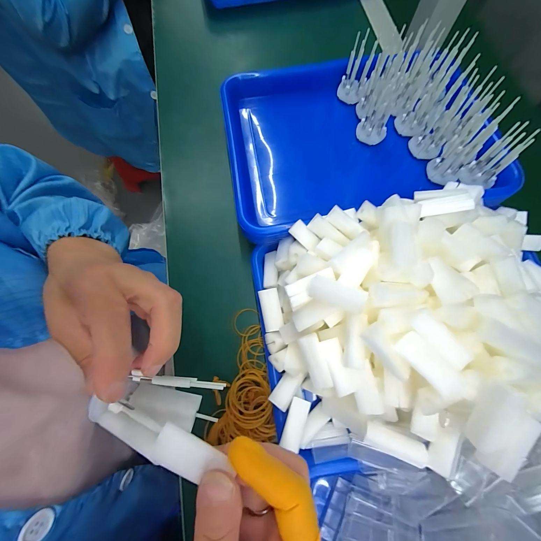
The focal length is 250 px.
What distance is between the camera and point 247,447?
5.05 inches

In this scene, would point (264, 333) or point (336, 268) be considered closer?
point (336, 268)

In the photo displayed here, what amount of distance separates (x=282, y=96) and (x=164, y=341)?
0.385m

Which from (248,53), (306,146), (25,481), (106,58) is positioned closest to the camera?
(25,481)

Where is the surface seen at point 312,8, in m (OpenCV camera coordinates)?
(0.081, -0.510, 0.491)

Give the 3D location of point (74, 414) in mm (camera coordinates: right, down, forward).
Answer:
(-168, 124, 217)

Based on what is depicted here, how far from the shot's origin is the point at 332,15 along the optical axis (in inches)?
19.83

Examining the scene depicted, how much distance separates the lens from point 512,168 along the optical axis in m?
0.282

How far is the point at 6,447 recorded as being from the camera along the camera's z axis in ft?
0.574

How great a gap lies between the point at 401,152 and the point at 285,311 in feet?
0.926

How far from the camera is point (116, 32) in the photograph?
63.4 centimetres

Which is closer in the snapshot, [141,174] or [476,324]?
[476,324]

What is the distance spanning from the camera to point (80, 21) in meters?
0.590

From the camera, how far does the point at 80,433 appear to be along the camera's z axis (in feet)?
0.715

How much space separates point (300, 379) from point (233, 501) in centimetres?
14.6

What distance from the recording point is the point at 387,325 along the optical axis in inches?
7.71

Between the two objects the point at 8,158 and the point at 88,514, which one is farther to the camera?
the point at 8,158

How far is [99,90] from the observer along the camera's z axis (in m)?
0.703

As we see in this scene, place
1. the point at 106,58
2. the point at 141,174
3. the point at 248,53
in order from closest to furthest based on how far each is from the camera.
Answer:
the point at 248,53, the point at 106,58, the point at 141,174

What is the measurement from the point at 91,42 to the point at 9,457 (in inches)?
33.94

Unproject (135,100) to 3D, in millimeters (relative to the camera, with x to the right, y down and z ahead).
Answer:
(-396, -497, 736)

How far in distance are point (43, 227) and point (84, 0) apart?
69.8 centimetres

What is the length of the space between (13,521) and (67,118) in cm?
108.3
